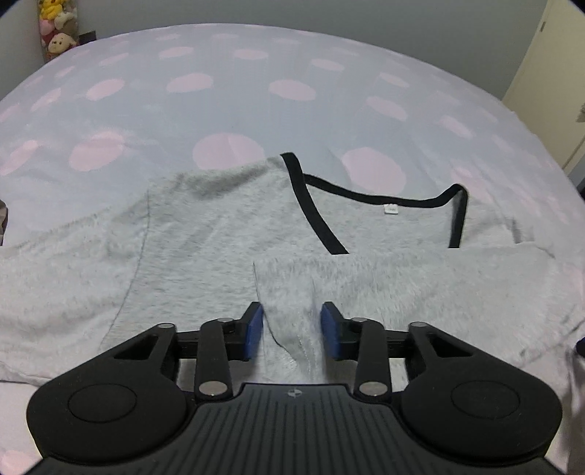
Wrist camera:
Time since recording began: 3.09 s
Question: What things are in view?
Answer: Grey garment, black straps, dotted fabric, black gripper, small toy-like object

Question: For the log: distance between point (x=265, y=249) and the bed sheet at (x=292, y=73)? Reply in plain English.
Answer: Straight-line distance, point (x=265, y=249) to the bed sheet at (x=292, y=73): 33.4 cm.

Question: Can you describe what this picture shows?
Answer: A black two-fingered gripper reaches over a crumpled light grey garment with black straps, lying on a pale surface with pink dots.

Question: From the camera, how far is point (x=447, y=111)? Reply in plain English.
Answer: From where the picture was taken, point (x=447, y=111) is about 43.2 cm away.

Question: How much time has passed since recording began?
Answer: 3.09 s have passed since recording began.

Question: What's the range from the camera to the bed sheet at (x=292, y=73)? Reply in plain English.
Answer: By my estimate, the bed sheet at (x=292, y=73) is 37.6 cm from the camera.

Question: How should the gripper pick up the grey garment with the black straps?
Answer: Pinch a raised fold of the fabric gently and lift it slowly so it doesn't snag.

